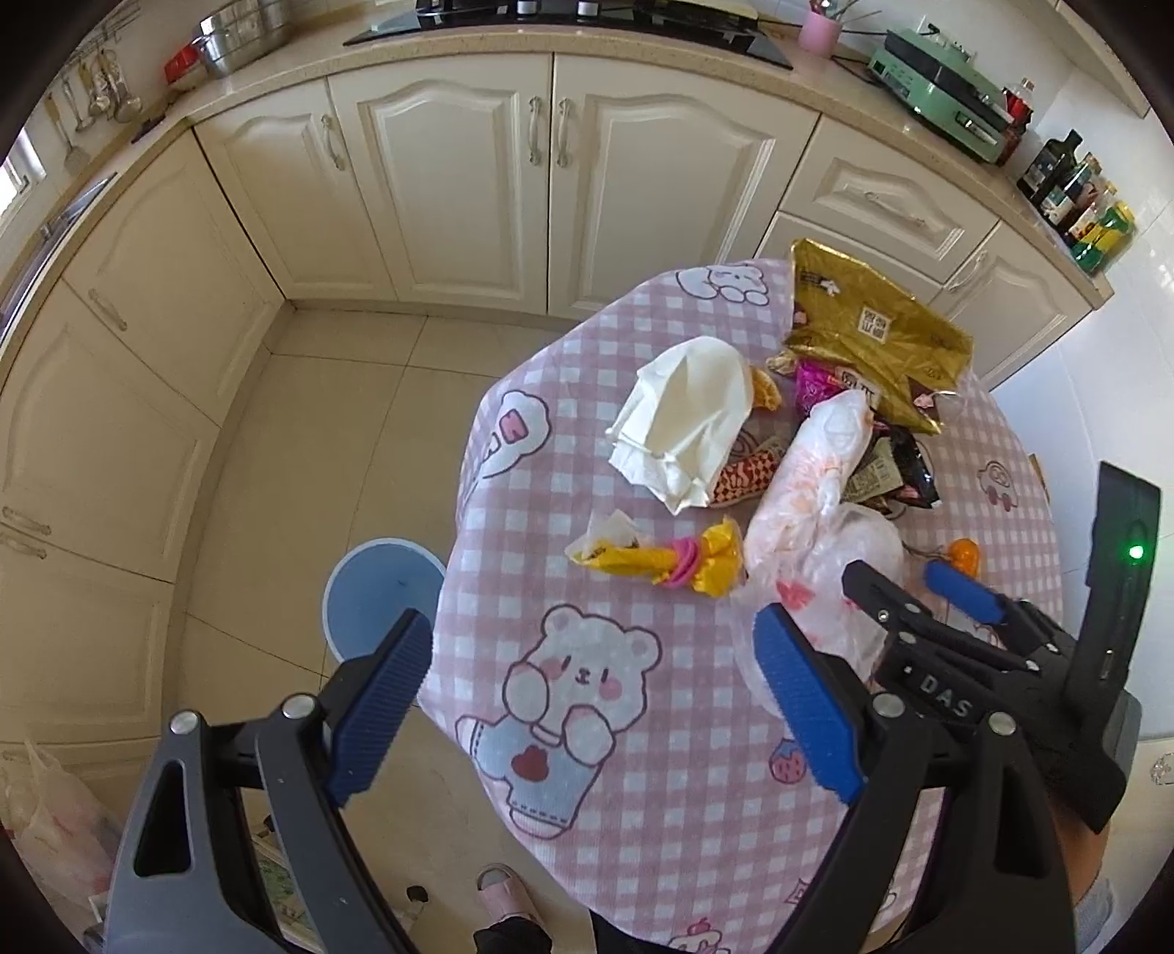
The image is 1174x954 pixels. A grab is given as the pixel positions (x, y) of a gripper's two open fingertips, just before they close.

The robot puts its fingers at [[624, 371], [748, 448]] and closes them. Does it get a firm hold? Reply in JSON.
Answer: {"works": true}

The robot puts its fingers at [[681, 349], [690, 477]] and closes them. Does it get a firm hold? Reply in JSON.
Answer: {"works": false, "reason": "slips"}

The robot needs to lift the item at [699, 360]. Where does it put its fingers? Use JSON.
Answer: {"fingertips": [[609, 393], [742, 462]]}

